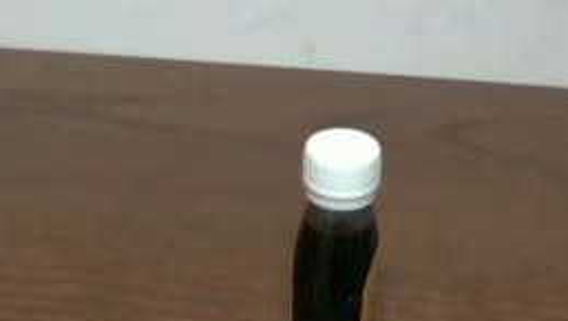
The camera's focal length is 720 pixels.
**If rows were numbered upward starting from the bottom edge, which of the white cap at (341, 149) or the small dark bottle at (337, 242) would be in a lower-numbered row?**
the small dark bottle

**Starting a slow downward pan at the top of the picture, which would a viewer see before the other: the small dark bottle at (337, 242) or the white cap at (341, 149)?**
the white cap

